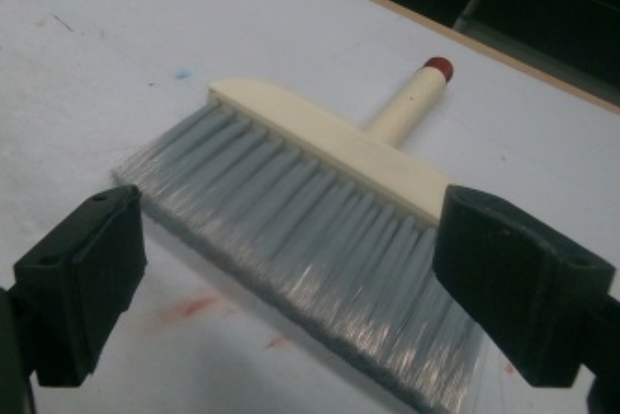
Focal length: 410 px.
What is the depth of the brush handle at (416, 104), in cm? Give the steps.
Actual size ≈ 2.0 cm
Edges: (401, 91), (425, 112)
Size in the image = sqrt((425 - 401)^2 + (112 - 91)^2) = 32 px
Distance = focal length * actual size / size in the image = 410 * 2.0 / 32 = 25.6 cm
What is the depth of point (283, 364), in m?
0.135
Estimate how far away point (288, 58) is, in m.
0.286
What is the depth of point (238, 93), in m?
0.198
